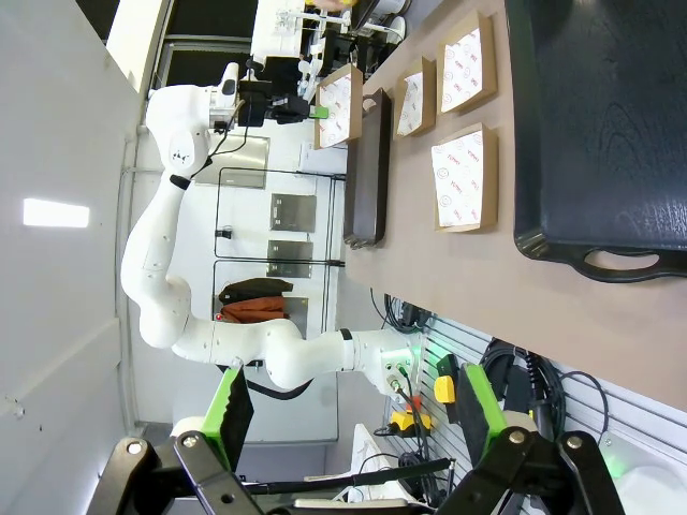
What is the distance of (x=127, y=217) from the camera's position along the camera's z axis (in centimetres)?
366.9

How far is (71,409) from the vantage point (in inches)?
89.06

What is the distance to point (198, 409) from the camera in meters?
4.053

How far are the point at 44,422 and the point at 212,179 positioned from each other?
301.2 centimetres

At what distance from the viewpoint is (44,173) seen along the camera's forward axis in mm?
1941

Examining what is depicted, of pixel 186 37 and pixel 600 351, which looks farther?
pixel 186 37

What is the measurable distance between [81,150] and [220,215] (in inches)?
71.73

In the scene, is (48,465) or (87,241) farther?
(87,241)

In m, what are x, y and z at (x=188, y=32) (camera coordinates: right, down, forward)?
(-1.864, -2.794, 3.807)

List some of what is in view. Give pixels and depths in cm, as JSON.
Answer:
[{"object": "large black tray", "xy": [601, 119], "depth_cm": 30.5}]

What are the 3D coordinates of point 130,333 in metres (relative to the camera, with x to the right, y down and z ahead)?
(-2.347, 0.728, 3.793)

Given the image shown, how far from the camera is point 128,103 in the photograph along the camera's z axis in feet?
10.947

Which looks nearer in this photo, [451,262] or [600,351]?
[600,351]

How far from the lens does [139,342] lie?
387.2cm

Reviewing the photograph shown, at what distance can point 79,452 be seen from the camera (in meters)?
2.292

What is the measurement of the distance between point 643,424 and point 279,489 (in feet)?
1.936

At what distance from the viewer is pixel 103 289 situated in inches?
123.64

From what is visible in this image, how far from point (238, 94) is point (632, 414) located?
793 millimetres
